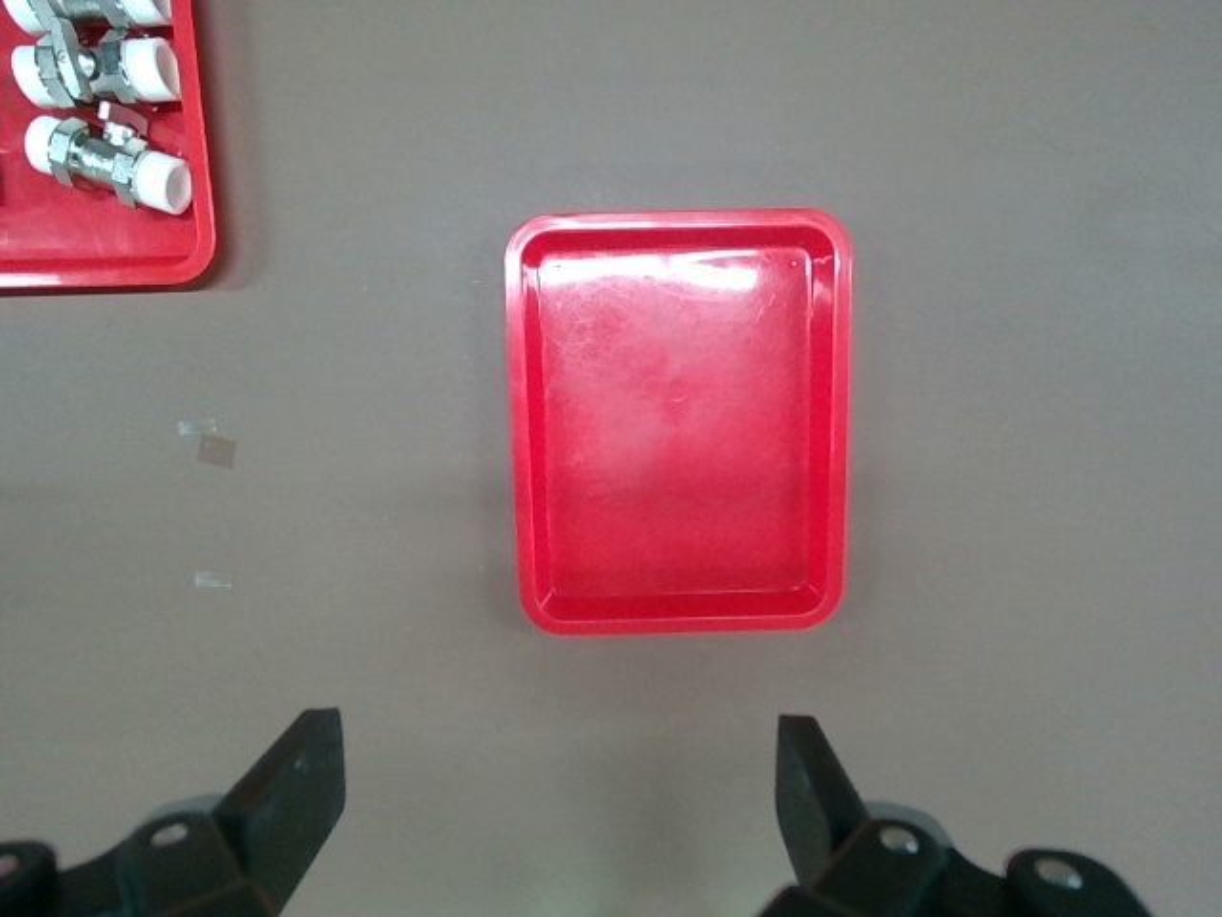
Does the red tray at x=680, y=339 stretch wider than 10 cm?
yes

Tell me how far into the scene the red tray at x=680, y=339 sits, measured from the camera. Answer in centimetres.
The camera depth at the red tray at x=680, y=339 is 59.4 cm.

